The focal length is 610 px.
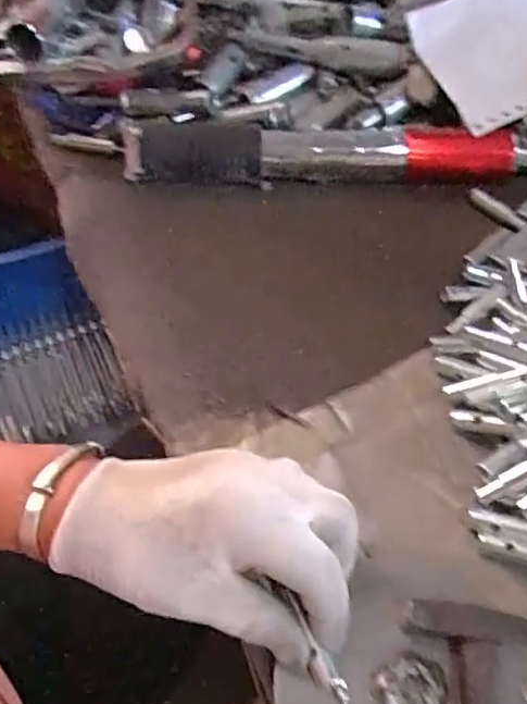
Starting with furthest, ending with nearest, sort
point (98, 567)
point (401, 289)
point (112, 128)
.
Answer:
point (401, 289) → point (112, 128) → point (98, 567)

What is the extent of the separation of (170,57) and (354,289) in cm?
26.4

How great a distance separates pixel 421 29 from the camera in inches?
20.15

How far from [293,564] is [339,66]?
42.0 cm

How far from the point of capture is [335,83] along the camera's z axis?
539 mm

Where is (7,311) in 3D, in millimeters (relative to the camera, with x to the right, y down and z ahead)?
(-283, -41, 707)

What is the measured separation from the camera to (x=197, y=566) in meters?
0.255

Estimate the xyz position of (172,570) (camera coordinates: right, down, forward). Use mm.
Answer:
(-39, 94, 257)

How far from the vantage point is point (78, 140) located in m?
0.525

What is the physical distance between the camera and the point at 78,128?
532 mm

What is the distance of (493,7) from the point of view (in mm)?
520

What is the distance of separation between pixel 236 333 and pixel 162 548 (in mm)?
458

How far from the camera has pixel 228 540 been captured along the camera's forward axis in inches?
10.01

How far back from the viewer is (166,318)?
70.0 cm

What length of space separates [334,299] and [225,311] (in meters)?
0.123

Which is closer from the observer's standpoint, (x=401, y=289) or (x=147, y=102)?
(x=147, y=102)

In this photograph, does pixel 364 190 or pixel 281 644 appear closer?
pixel 281 644

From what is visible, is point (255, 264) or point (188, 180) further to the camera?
point (255, 264)

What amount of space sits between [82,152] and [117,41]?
3.48 inches

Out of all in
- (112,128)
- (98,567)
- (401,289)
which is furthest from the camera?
(401,289)

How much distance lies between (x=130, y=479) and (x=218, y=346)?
1.436ft

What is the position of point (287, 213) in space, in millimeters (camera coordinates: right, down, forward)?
(23, -120, 562)

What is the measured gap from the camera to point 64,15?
0.541 metres
